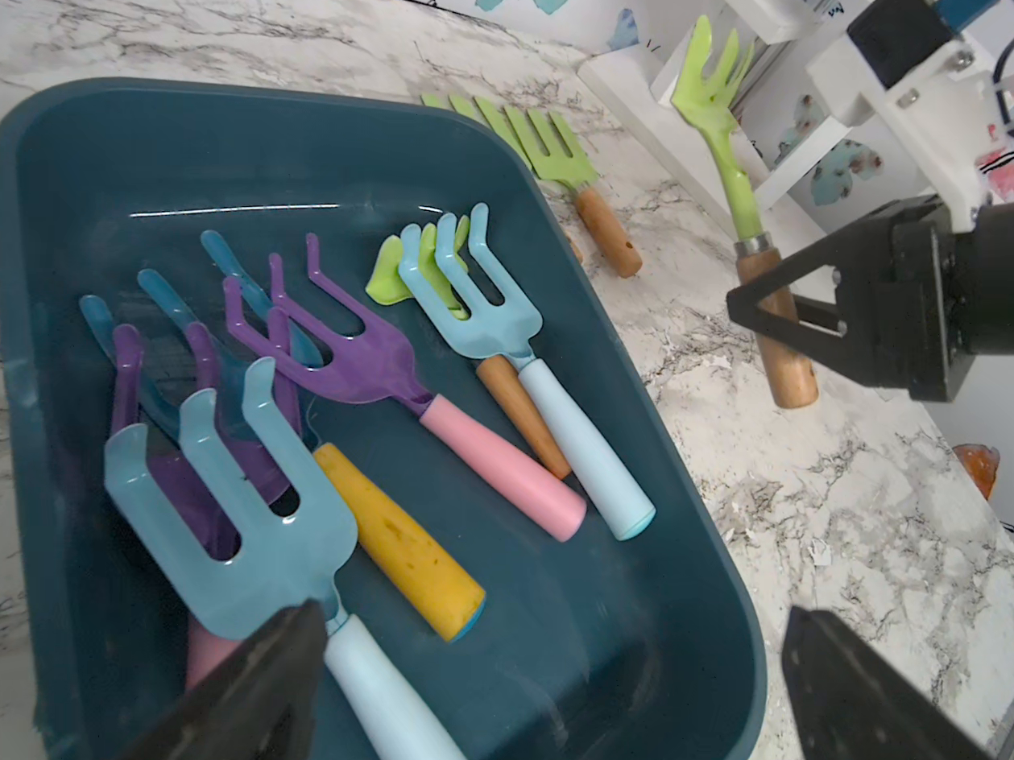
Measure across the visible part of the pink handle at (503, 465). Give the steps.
Real span ≈ 10.1 cm
Edge pixels: (428, 405), (578, 526)
Span in the image = sqrt((578 - 428)^2 + (526 - 405)^2) = 193 px
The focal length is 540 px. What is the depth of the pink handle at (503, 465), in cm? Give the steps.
Distance from the camera = focal length * real span / span in the image = 540 * 10.1 / 193 = 28.3 cm
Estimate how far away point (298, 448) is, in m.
0.238
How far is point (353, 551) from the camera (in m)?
0.254
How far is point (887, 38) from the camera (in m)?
0.194
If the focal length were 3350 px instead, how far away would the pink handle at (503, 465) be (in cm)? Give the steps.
Distance from the camera = focal length * real span / span in the image = 3350 * 10.1 / 193 = 175.3 cm
